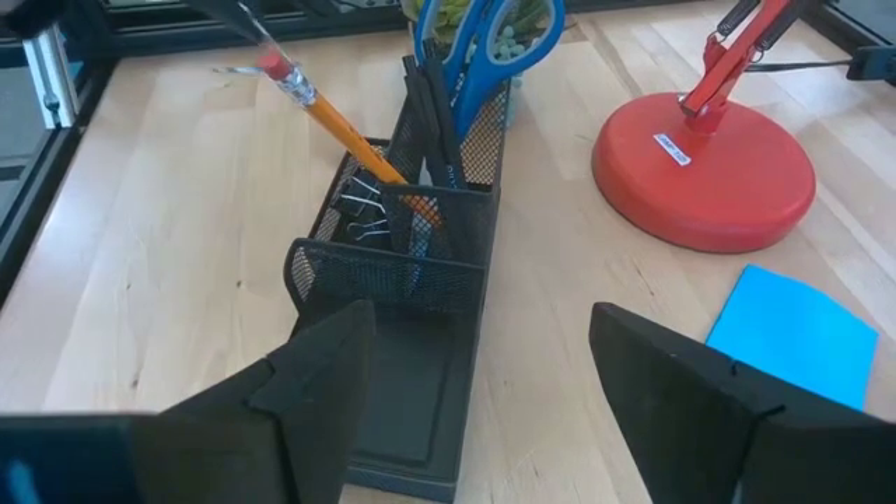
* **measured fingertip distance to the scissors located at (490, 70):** 7 inches.
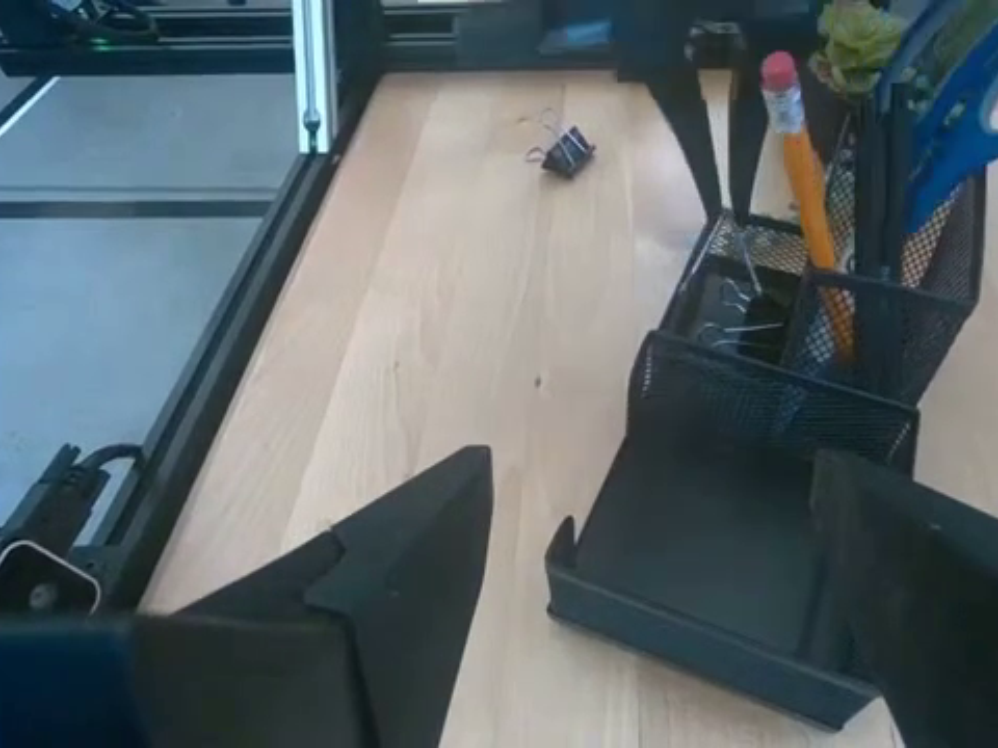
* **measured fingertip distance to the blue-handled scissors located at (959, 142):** 7 inches.
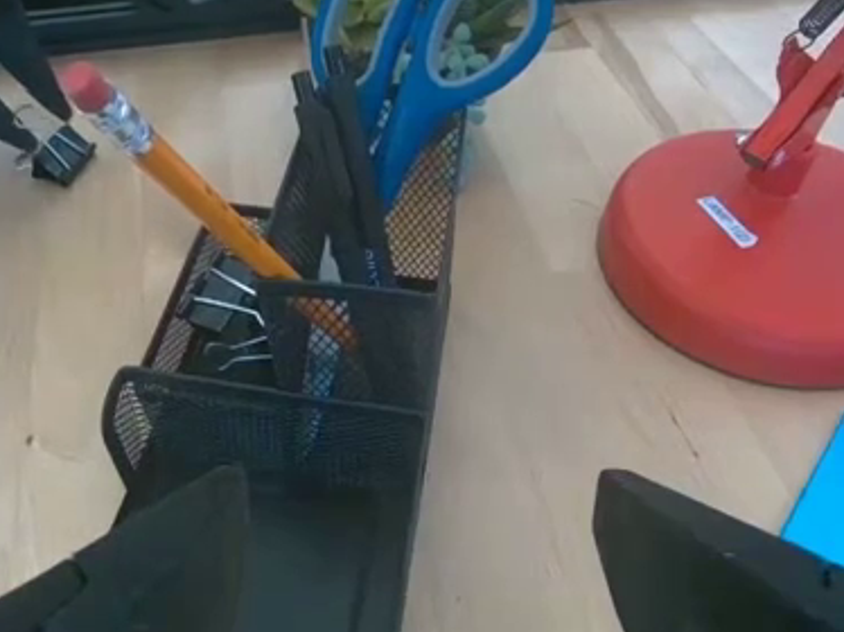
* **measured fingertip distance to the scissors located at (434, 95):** 7 inches.
